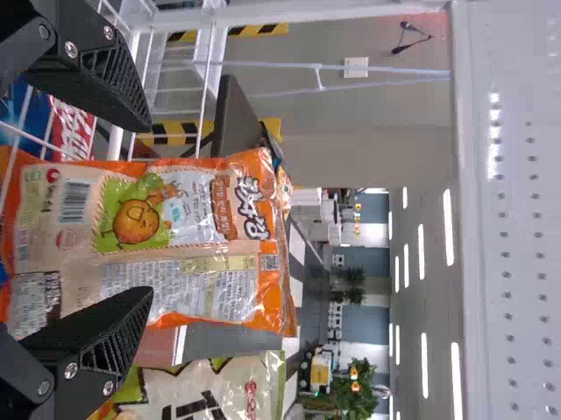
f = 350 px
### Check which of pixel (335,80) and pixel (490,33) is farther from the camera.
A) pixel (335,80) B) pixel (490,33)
A)

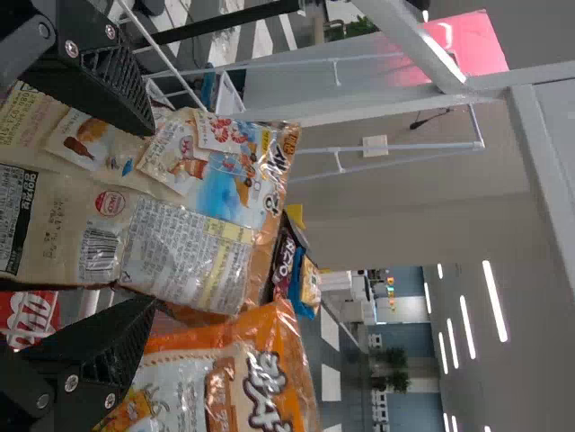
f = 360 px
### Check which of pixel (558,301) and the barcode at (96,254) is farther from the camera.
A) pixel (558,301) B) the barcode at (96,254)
A)

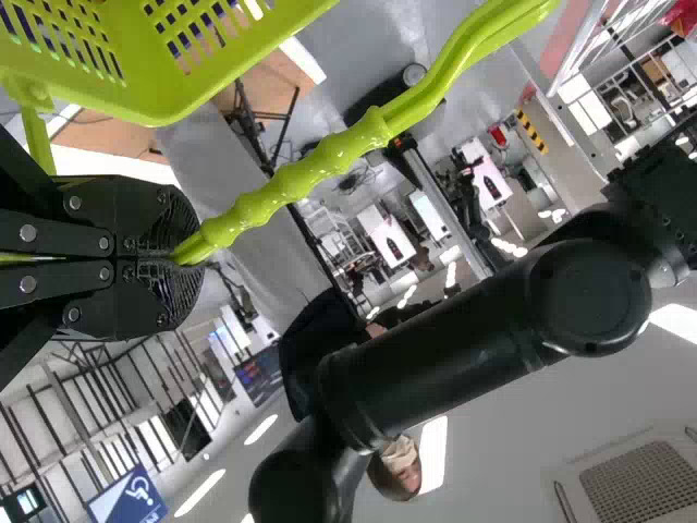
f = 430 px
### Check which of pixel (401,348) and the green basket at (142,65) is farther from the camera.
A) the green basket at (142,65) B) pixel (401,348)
A)

